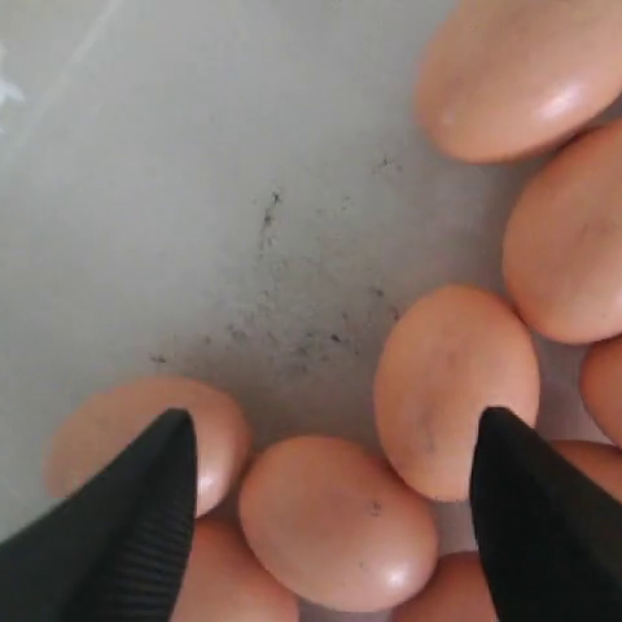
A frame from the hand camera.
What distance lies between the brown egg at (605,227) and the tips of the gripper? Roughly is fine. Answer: Measured at the fingertips, my distance to the brown egg at (605,227) is 81 millimeters.
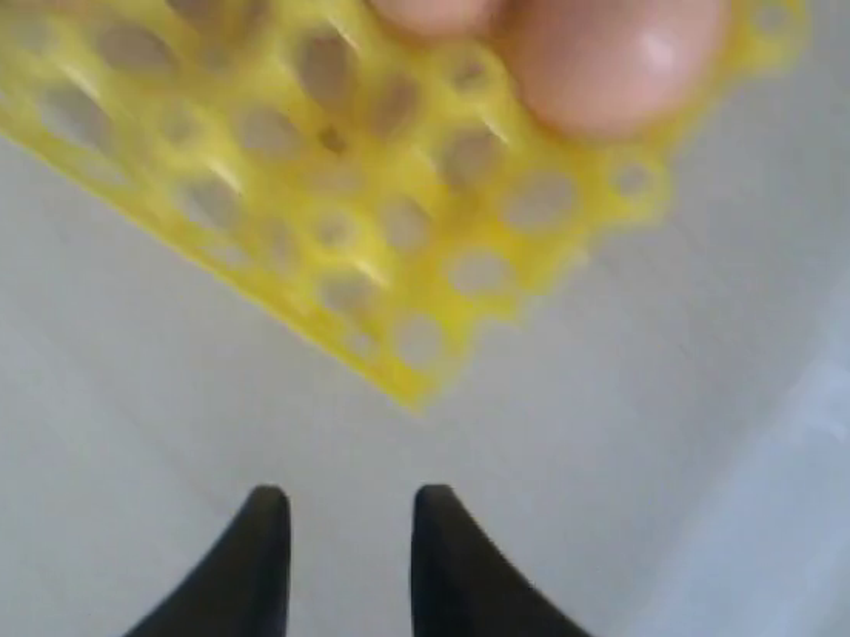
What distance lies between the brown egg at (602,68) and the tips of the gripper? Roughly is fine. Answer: Measured at the fingertips, my distance to the brown egg at (602,68) is 109 millimeters.
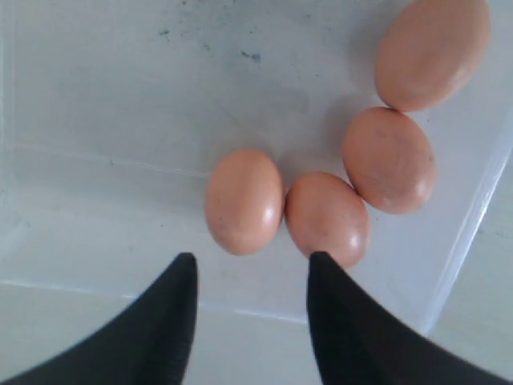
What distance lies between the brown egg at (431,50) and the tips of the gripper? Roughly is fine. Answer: Measured at the fingertips, my distance to the brown egg at (431,50) is 124 millimeters.
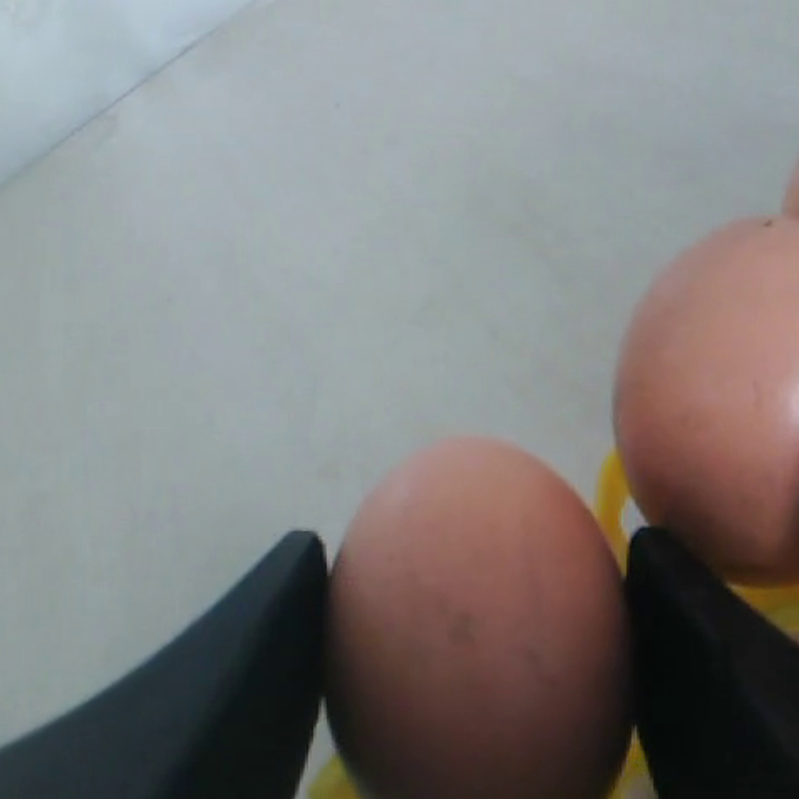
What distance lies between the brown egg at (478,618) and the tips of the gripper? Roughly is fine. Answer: Measured at the fingertips, my distance to the brown egg at (478,618) is 28 millimeters.
